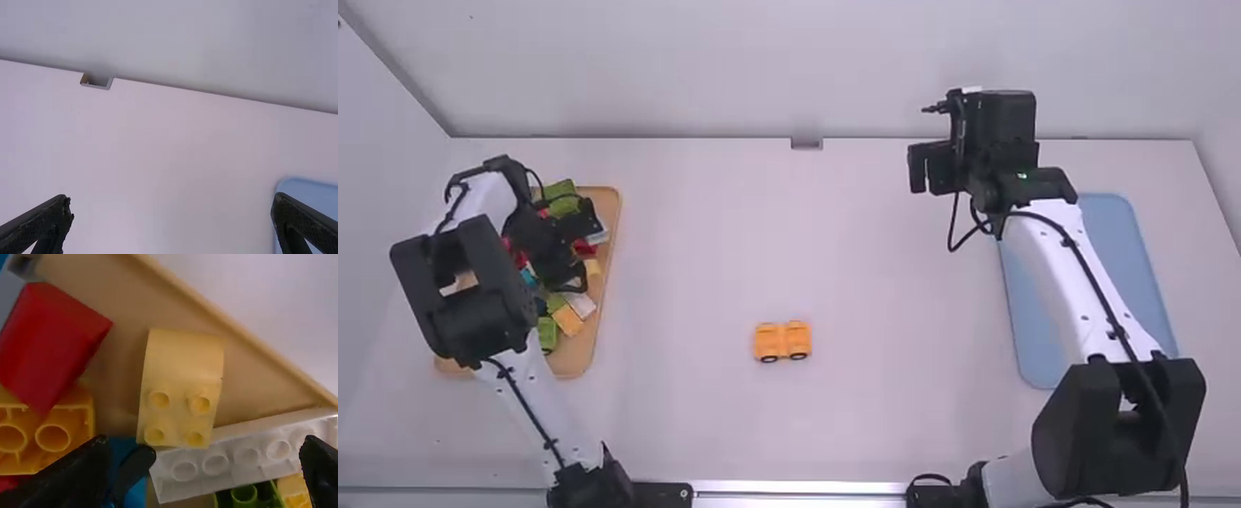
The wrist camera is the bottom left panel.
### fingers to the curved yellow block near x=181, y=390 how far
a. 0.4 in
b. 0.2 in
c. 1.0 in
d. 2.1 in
c

